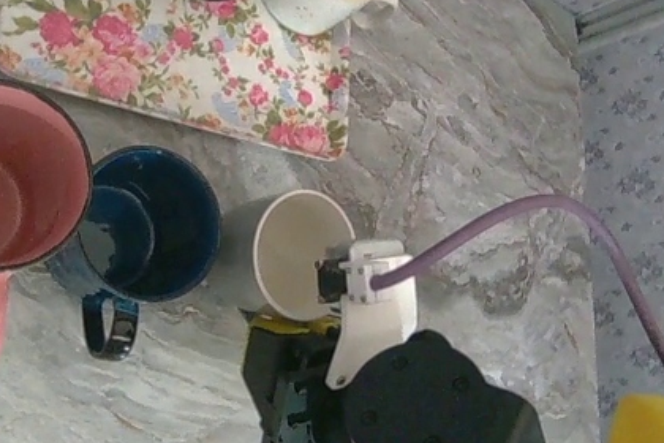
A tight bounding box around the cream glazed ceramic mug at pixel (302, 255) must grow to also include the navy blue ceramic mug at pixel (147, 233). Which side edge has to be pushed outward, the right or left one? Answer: Left
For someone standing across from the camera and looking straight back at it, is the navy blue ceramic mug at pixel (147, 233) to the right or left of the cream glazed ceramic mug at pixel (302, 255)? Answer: Right
